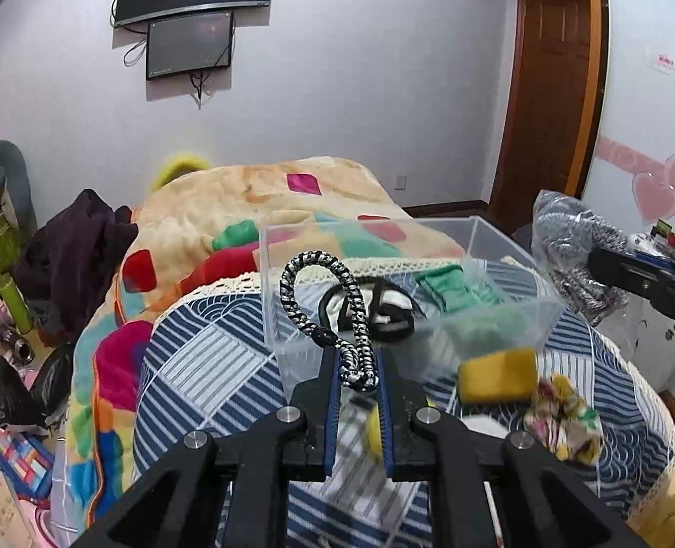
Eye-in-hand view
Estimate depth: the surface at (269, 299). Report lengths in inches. The distance between the lens and the surface at (269, 299) is 7.8 inches.
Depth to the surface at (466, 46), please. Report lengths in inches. The z-distance from the camera to the surface at (466, 46) is 57.0 inches.
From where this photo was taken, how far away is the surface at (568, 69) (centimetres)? Along the camera's viewing axis, the surface at (568, 69) is 116.3 centimetres out.
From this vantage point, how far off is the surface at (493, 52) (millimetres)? From where the picture was taken, the surface at (493, 52) is about 1529 millimetres away.
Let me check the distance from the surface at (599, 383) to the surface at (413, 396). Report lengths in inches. The direct distance between the surface at (599, 383) and the surface at (413, 396) works out to 10.8 inches.
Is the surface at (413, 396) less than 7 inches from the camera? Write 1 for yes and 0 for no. 1
